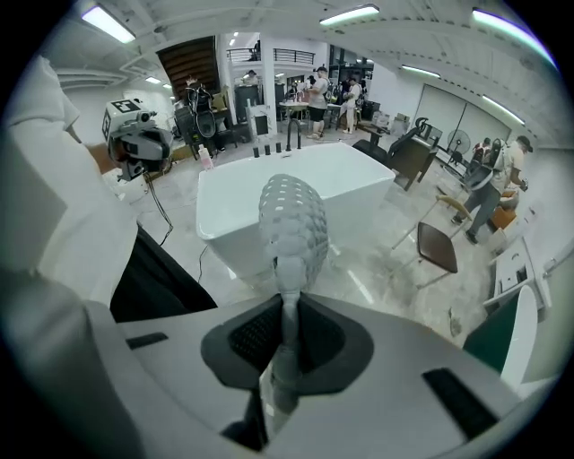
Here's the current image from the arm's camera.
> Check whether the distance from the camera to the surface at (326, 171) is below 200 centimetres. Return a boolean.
True
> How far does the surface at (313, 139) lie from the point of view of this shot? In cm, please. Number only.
303.8
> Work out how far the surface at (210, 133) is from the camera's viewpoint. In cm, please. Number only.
189.4
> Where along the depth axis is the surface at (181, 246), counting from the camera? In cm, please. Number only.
115.4
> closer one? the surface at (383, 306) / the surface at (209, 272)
surface at (383, 306)
